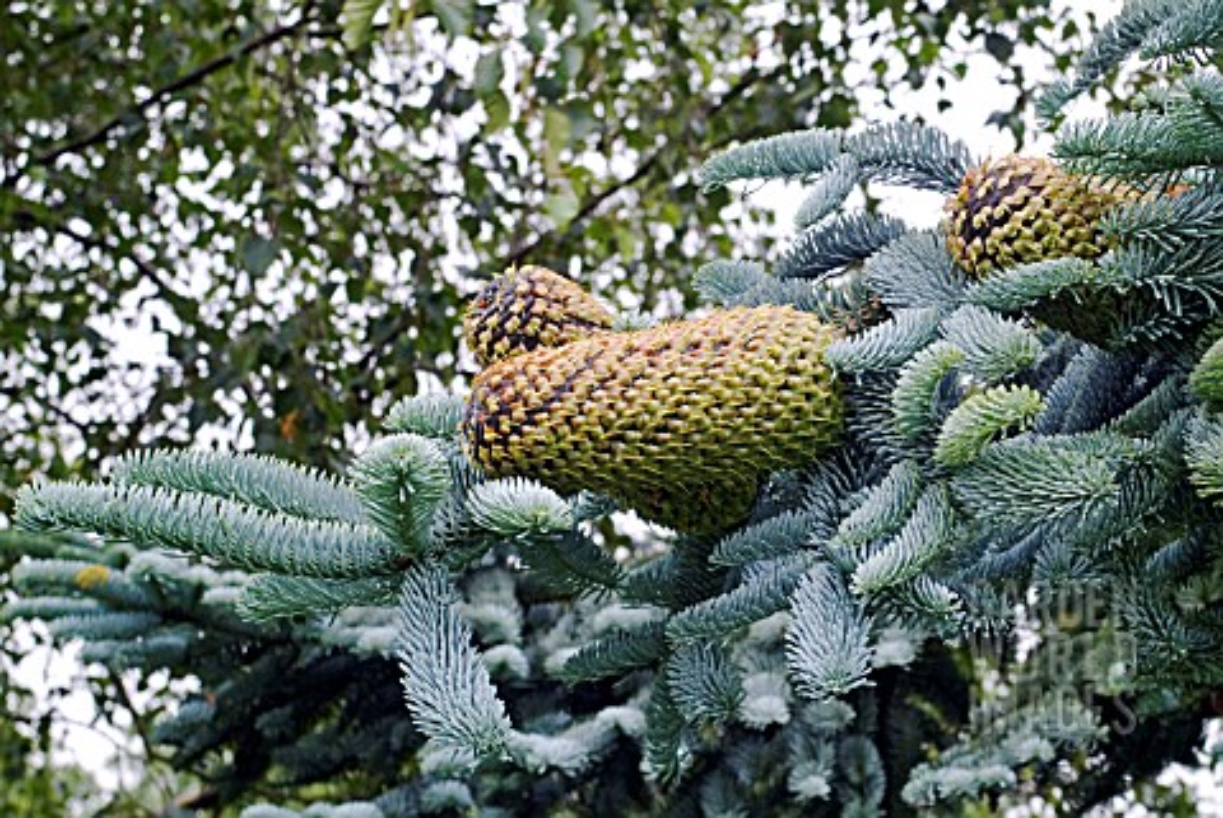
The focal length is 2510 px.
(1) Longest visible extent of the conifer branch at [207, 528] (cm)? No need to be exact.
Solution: 15cm
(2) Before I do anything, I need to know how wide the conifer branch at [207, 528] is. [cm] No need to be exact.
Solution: 2cm
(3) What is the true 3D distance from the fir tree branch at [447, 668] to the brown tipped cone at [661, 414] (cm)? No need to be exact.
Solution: 13cm
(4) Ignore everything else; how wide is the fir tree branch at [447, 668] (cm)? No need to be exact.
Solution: 3cm
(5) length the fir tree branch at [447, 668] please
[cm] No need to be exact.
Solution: 8cm
